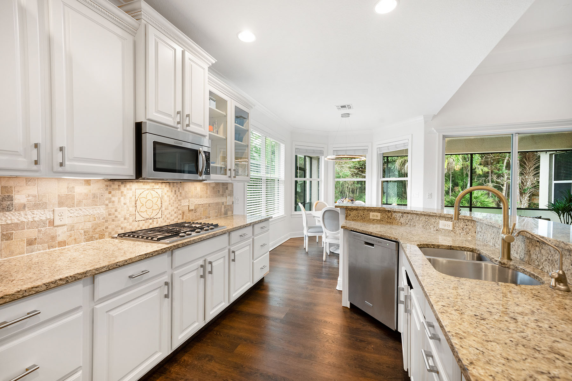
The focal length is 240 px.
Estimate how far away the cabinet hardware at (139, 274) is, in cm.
148.2
